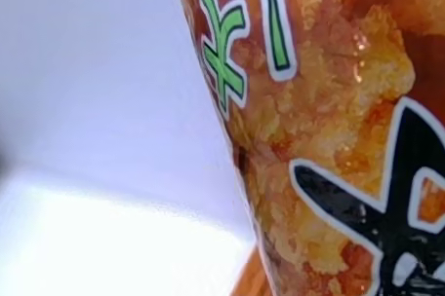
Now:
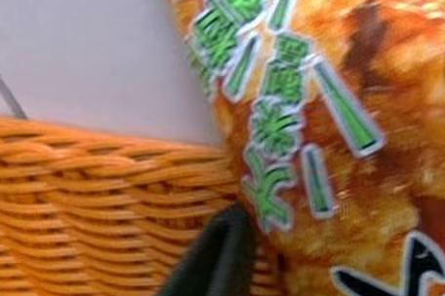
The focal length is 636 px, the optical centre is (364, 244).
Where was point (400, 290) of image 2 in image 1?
moved
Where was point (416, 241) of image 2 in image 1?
moved
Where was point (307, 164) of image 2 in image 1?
moved
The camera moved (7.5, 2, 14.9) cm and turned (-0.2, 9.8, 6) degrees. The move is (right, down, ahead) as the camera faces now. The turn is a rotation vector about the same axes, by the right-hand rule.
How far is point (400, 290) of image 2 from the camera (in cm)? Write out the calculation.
Same point in image 1: it moved, so can't triangulate
Depth: about 9.1 cm
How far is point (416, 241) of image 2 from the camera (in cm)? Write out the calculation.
Same point in image 1: it moved, so can't triangulate
Depth: about 8.8 cm
